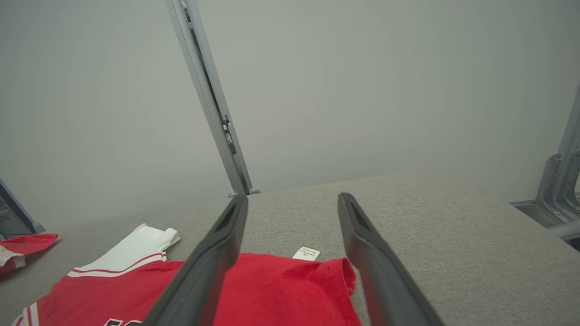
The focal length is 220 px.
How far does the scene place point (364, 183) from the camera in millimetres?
426

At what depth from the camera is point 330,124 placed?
2.153ft

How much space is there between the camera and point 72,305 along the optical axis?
0.857 ft

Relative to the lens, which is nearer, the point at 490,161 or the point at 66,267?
the point at 66,267

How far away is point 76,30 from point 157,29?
24.0 centimetres

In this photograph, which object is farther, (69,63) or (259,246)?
(69,63)

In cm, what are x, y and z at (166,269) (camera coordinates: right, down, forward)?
(-16.2, 11.7, 29.0)

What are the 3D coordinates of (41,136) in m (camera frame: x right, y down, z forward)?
(-0.859, -0.152, 0.731)

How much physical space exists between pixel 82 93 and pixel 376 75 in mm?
866

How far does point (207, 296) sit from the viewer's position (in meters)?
0.064

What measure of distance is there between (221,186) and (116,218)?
1.062 ft

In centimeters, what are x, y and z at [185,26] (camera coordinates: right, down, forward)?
(-27.6, -40.7, 57.5)

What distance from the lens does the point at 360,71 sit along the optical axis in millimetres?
587

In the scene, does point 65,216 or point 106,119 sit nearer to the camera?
point 106,119

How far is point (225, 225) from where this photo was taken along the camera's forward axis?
0.281ft

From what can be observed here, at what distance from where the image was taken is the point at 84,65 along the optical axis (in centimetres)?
62.3

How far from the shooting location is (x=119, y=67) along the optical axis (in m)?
0.622

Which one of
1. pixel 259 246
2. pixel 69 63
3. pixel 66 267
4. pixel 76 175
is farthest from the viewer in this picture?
pixel 76 175

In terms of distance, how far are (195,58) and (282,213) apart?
522 mm

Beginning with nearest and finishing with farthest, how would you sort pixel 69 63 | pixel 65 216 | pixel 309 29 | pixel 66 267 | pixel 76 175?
pixel 66 267, pixel 309 29, pixel 69 63, pixel 76 175, pixel 65 216

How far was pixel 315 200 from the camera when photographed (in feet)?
1.297

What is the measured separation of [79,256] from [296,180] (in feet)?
1.829

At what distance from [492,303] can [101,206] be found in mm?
1128
